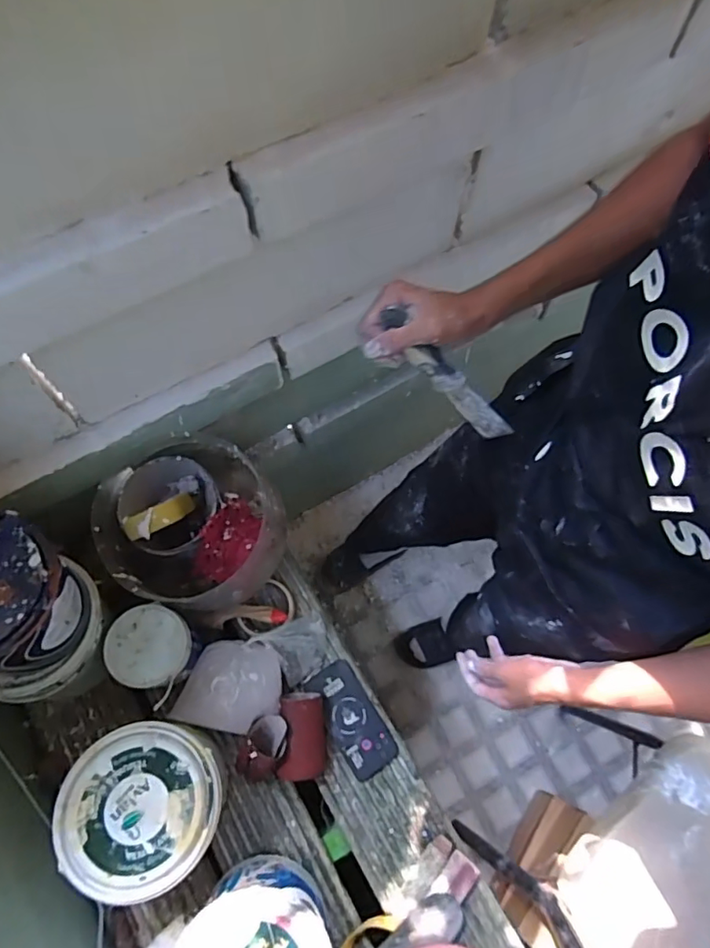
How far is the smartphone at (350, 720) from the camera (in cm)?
85.4
